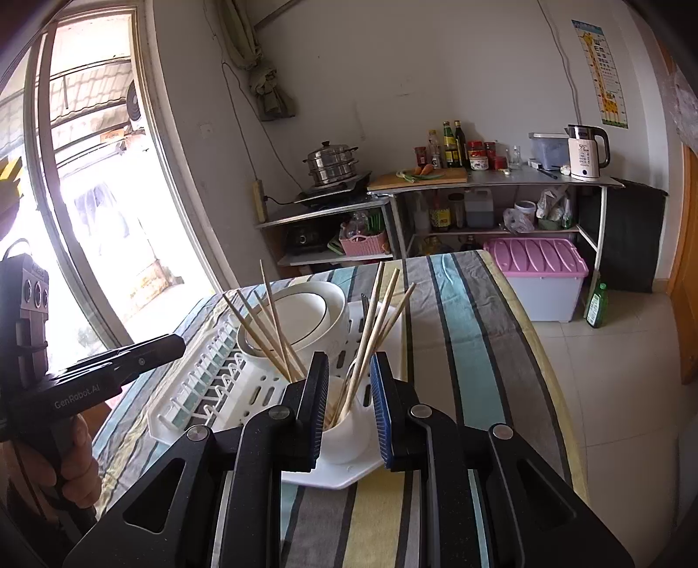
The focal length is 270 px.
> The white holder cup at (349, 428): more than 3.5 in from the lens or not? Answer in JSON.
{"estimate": true}
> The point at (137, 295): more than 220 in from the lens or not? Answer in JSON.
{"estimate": false}
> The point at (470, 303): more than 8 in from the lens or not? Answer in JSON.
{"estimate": true}
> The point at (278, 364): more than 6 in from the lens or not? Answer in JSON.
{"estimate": true}
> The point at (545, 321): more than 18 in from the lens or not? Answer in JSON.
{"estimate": true}
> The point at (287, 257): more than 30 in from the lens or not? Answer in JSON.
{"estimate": true}
